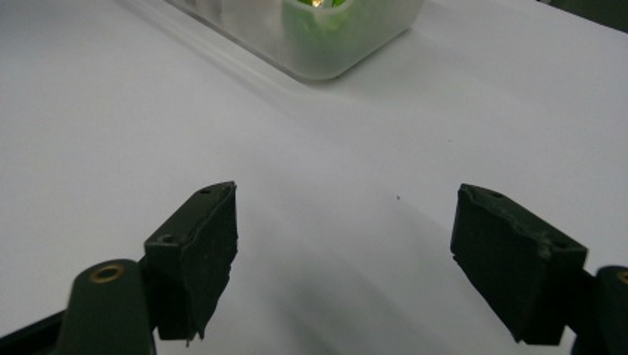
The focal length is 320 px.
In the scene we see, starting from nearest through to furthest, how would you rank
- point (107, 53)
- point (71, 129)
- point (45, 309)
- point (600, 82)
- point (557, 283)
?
point (557, 283)
point (45, 309)
point (71, 129)
point (107, 53)
point (600, 82)

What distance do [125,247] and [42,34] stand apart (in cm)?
18.3

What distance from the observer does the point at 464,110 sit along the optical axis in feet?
0.663

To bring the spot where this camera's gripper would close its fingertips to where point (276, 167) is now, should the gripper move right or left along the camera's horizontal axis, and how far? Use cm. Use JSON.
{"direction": "left", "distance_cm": 2.8}

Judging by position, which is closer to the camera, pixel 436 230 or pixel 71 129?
pixel 436 230

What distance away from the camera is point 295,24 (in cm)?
17.1

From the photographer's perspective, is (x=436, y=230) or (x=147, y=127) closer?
(x=436, y=230)

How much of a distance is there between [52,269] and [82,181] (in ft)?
0.140

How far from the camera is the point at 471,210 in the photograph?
3.45 inches

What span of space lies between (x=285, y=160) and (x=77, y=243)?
0.096 meters

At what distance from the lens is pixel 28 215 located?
0.137 meters

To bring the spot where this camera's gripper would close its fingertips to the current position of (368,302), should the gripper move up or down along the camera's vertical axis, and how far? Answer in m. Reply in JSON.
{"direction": "down", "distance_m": 0.042}

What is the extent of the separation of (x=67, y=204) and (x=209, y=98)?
0.294 ft

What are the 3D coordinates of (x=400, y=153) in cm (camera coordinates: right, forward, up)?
(4.7, 17.5, 1.3)

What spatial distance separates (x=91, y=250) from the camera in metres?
0.129

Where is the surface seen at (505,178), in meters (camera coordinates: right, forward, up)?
(0.102, 0.170, 0.000)

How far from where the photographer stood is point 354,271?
0.433 ft

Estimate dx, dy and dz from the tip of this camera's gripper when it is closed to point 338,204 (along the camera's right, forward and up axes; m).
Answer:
(0.003, 0.038, -0.006)

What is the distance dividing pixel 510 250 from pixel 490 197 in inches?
0.67

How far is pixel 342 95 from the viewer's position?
0.657 ft

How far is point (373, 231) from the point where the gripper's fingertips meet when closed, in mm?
40

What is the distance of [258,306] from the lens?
12.0 centimetres

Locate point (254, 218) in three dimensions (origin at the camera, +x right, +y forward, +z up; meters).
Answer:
(-0.027, 0.143, -0.018)

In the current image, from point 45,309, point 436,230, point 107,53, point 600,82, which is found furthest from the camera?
point 600,82

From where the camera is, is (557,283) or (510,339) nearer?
(557,283)

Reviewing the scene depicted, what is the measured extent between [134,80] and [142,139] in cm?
5.2

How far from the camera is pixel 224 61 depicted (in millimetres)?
212
